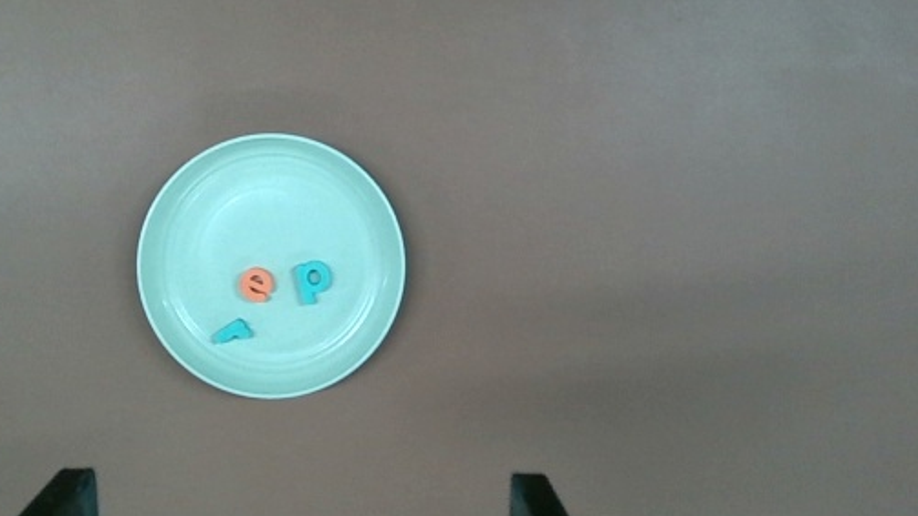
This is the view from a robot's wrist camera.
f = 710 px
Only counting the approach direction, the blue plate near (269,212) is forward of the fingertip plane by 0.385m.
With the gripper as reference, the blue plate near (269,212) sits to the left.
